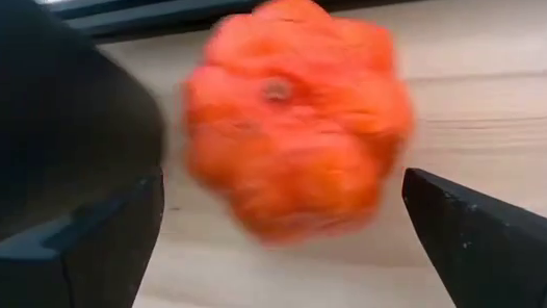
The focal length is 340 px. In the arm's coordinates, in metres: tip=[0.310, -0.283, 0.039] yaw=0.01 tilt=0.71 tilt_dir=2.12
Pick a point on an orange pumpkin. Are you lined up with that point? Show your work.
Orange pumpkin: at (291, 121)
Going straight down, the gripper lands at: (289, 180)
Gap right in the picture ~ 0.007 m
Gap up in the picture ~ 0.015 m
Picture right, in the arm's axes = (cos(yaw), sin(yaw)) = (cos(0.01), sin(0.01)) = (1.000, 0.010)
Picture up, in the arm's axes = (-sin(yaw), cos(yaw)) = (-0.010, 1.000)
Move = gap right * picture right + gap up * picture up = 0.007 * (1.000, 0.010) + 0.015 * (-0.010, 1.000) = (0.007, 0.015) m
Goal = tip + move = (0.310, -0.283) + (0.007, 0.015) = (0.317, -0.268) m
Length of the move = sqrt(0.007**2 + 0.015**2) = 0.017 m
Lined up (within 0.02 m)? 0.017 < 0.02, so yes
